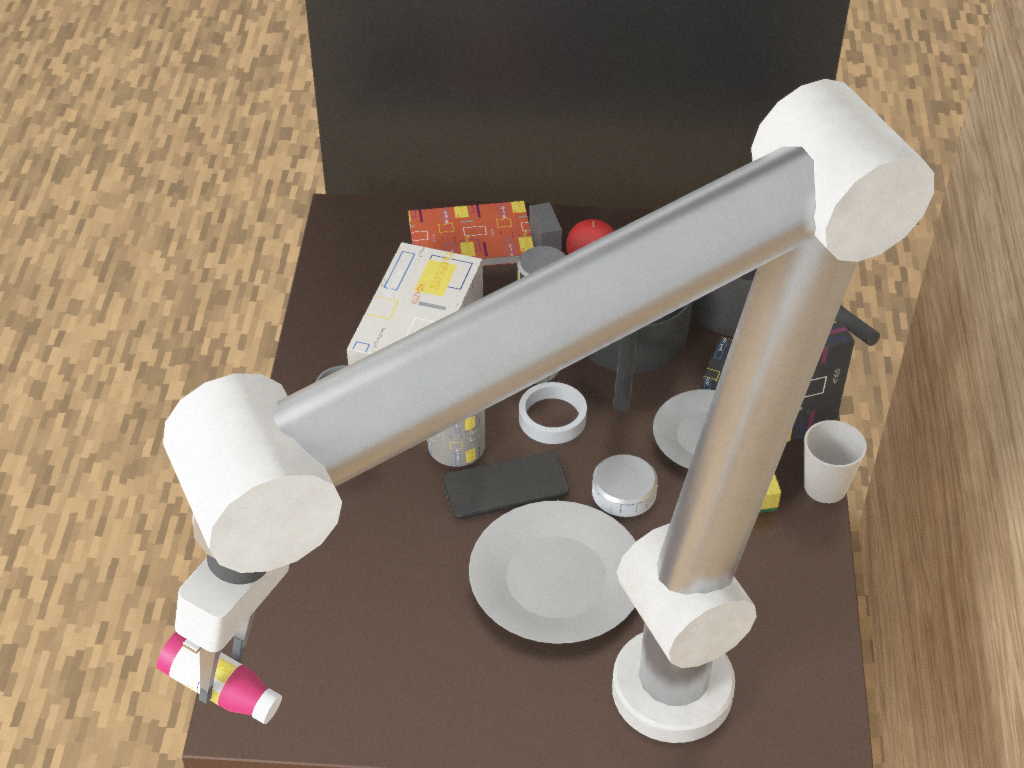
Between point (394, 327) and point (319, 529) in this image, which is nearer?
point (319, 529)

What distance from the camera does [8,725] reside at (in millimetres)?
2764

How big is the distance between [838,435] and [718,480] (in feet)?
1.819

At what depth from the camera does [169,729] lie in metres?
2.760

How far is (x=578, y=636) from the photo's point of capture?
1.962 meters

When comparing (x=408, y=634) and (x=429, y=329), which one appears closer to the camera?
(x=429, y=329)

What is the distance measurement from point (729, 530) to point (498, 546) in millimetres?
479

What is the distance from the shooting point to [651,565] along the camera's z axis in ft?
5.765

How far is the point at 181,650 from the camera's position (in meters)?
1.494

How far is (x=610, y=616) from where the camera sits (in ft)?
6.514

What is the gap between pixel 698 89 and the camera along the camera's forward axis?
2.531 m

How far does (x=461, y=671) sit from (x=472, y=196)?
102.0cm

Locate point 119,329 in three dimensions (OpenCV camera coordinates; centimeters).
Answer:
(-83.2, -11.6, 341.9)

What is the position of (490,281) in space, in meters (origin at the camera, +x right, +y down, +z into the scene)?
(-0.032, -0.154, 2.416)

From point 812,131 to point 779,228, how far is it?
91 mm

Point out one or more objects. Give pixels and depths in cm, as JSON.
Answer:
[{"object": "book", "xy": [475, 231], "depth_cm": 246.8}, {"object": "box", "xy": [545, 226], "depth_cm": 241.8}]

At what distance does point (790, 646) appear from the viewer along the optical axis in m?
1.974

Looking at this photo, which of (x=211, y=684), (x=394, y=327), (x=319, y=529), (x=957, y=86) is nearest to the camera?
(x=319, y=529)
